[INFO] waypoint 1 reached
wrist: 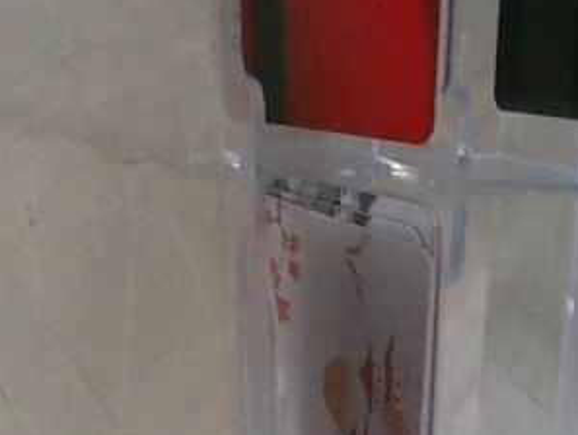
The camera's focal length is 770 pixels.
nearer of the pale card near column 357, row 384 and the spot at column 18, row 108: the pale card near column 357, row 384
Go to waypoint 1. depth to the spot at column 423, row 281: 10.1cm
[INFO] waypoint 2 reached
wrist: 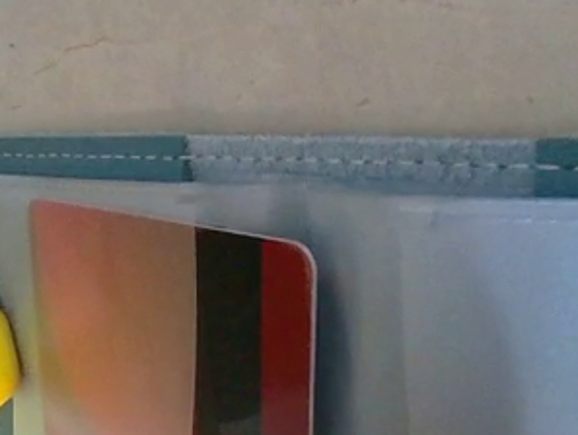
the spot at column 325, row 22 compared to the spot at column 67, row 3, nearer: the spot at column 325, row 22
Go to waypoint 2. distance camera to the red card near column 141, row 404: 10.8cm
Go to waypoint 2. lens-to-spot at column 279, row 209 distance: 8.8cm
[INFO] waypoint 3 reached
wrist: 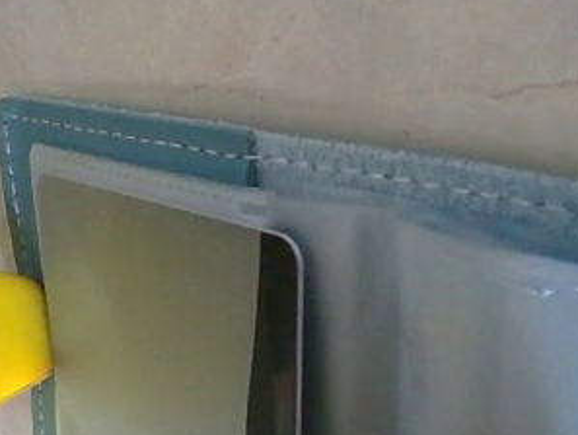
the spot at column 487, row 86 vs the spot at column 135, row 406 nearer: the spot at column 487, row 86
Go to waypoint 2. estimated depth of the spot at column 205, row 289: 9.4cm
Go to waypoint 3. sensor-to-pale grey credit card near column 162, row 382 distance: 10.7cm
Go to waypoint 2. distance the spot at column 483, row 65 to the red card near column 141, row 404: 6.6cm
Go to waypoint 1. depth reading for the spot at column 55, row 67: 14.3cm
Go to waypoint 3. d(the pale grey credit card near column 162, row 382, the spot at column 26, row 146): 4.3cm
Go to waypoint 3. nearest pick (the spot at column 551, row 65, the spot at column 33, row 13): the spot at column 551, row 65
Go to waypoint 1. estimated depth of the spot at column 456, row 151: 15.2cm
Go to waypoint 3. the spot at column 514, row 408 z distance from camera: 7.0cm
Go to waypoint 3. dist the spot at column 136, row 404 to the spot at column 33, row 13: 5.8cm
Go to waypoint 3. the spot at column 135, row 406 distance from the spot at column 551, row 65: 7.8cm
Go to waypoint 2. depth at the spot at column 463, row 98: 7.8cm
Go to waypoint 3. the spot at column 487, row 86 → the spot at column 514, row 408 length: 2.9cm
